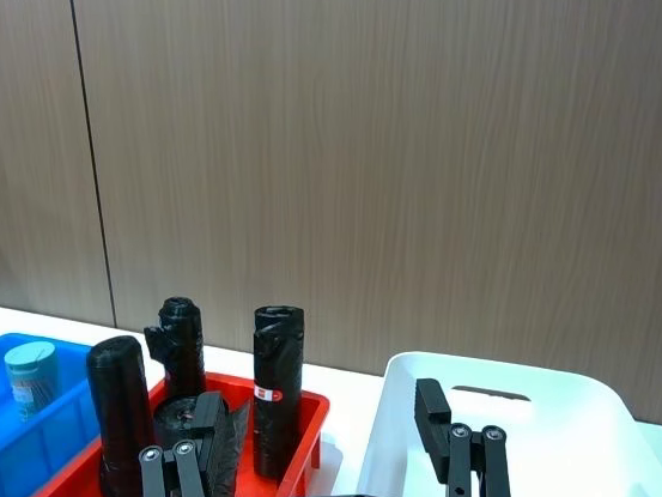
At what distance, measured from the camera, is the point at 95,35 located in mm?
597

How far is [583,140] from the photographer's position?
0.481 metres

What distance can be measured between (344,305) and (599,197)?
12.29 inches

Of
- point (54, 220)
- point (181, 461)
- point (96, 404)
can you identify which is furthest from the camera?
point (54, 220)

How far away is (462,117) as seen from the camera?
507mm

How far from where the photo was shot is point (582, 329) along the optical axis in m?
0.539

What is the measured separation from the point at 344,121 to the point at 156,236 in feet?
1.038

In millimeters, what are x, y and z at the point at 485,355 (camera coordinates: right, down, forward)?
(188, 130, 582)

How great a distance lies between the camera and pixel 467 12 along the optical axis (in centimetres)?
47.6

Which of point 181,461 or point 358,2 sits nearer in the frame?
point 181,461

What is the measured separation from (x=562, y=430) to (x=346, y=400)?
238 millimetres

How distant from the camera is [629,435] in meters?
0.367

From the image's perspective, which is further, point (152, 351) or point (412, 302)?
point (412, 302)

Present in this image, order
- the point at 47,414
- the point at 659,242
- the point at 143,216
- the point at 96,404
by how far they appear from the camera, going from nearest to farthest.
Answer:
1. the point at 96,404
2. the point at 47,414
3. the point at 659,242
4. the point at 143,216

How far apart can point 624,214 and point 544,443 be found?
0.797 ft

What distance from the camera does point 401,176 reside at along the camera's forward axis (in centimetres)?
54.5

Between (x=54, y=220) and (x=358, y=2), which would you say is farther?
(x=54, y=220)

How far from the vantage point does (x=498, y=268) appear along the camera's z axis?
1.790 ft

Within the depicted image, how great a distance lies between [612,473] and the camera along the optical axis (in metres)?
0.379

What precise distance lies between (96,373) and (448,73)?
1.427ft

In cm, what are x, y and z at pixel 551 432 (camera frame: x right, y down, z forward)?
(20.4, 17.1, 44.2)

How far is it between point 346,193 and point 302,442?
0.955 feet

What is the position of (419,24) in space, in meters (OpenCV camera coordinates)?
(0.091, -0.232, 0.492)
